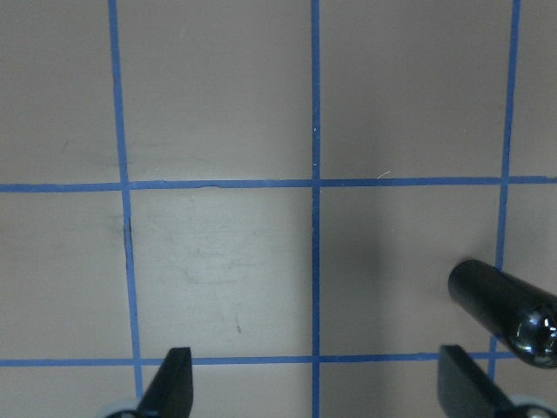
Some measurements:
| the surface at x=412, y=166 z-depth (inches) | 19.6 |
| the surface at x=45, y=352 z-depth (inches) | 20.0 |
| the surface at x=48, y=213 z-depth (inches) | 19.1 |
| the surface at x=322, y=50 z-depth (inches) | 18.7 |
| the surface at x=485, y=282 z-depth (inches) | 17.1 |
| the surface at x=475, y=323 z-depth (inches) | 20.9 |
